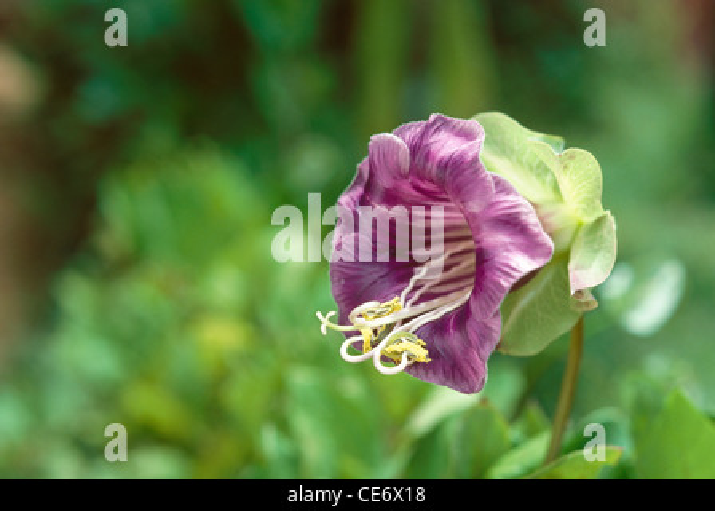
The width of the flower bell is 50 mm.
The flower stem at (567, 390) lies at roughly 302 mm from the camera.
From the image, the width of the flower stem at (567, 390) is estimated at 3 mm.
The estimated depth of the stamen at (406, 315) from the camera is 283 mm.
